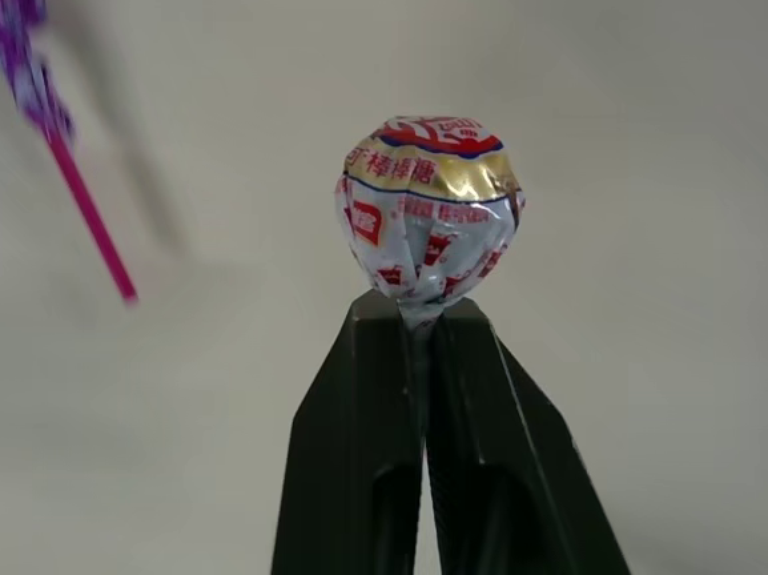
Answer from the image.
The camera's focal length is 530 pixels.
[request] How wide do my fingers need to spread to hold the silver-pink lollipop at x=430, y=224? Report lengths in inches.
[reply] 1.1 inches
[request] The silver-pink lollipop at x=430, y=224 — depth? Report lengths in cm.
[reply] 7.4 centimeters
